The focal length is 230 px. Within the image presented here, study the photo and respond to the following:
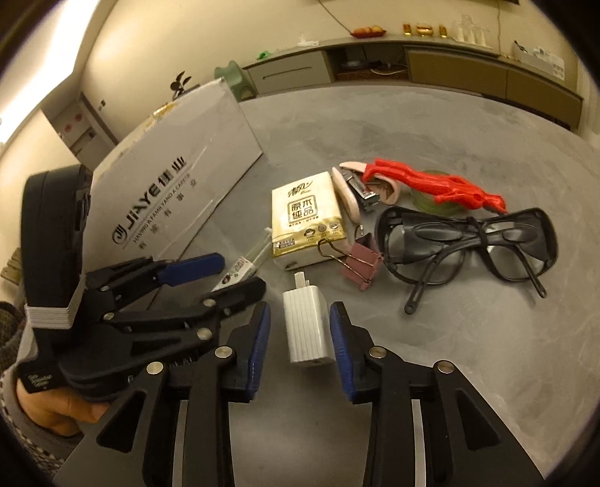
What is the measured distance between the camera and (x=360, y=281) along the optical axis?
15.4cm

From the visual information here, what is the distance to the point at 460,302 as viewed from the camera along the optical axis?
12.5 cm

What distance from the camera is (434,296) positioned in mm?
135

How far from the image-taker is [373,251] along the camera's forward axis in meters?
0.140

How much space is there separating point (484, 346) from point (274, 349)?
5.76 inches

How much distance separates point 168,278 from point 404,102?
1.309 ft

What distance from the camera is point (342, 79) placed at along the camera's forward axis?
45.45 inches

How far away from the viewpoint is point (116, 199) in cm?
15.6

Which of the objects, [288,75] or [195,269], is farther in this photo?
[288,75]

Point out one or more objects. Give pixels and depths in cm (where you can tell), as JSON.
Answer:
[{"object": "grey stone-look table", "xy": [468, 374]}, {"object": "white ribbed charger", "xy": [306, 326], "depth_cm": 10.7}]

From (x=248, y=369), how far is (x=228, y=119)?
257mm

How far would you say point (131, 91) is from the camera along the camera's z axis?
2.166m

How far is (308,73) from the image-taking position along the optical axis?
1.176 meters

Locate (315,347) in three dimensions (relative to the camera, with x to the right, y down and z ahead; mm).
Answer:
(9, 47, 101)

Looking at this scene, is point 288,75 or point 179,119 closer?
point 179,119

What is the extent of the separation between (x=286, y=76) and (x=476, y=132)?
148.3cm

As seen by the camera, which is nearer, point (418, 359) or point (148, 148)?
point (418, 359)

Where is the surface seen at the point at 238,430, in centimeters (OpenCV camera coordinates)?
(-4.2, 13.1, 12.4)
